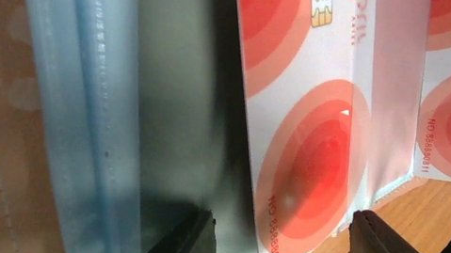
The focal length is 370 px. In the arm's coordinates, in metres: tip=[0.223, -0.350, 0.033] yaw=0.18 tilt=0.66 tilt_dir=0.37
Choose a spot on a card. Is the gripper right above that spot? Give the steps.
Card: at (307, 10)
Where the gripper would land: (268, 223)
Offset right in the image ≈ 0.013 m
Offset up in the image ≈ 0.056 m
Image right, in the arm's axes = (cos(yaw), sin(yaw)) = (cos(0.18), sin(0.18)) = (0.984, 0.179)
Image up, in the arm's axes = (-sin(yaw), cos(yaw)) = (-0.179, 0.984)
Move = offset right * image right + offset up * image up = 0.013 * (0.984, 0.179) + 0.056 * (-0.179, 0.984) = (0.003, 0.057) m
Target = tip + move = (0.223, -0.350) + (0.003, 0.057) = (0.226, -0.293) m
Length of the move = sqrt(0.003^2 + 0.057^2) = 0.057 m
Lined up (within 0.02 m)? 0.057 >= 0.02, so no
